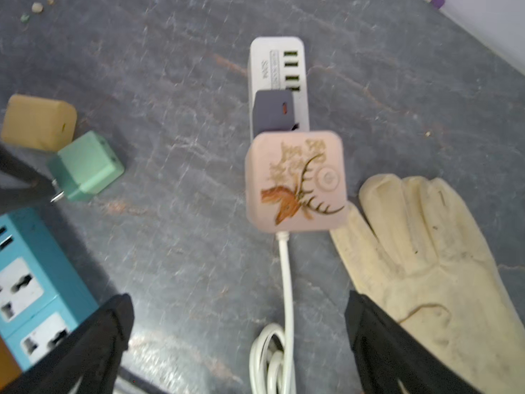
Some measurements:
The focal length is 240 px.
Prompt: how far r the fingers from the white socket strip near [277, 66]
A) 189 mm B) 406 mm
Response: A

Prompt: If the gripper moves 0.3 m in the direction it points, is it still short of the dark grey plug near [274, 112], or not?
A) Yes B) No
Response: B

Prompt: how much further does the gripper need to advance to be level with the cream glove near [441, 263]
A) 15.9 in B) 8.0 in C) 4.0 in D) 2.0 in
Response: C

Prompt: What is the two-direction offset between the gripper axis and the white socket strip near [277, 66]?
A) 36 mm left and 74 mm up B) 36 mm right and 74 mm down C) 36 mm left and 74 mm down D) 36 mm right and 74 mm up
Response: D

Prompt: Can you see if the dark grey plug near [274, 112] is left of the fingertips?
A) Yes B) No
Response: B

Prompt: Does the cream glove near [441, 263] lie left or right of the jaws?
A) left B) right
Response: B

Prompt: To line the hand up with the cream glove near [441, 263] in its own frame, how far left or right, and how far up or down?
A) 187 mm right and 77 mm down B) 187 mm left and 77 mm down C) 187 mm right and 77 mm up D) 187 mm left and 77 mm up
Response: A

